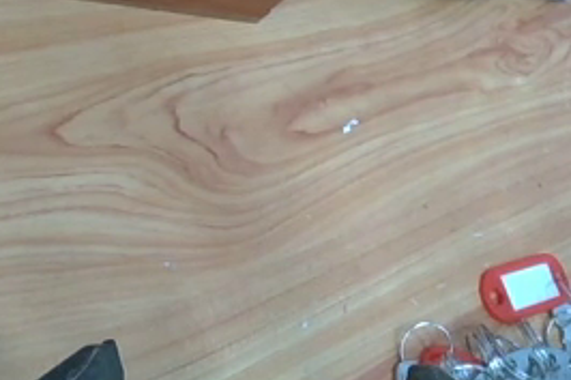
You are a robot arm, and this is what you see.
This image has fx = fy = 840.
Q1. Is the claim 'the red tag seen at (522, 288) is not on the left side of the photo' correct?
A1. yes

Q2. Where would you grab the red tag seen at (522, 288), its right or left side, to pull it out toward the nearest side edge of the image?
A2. right

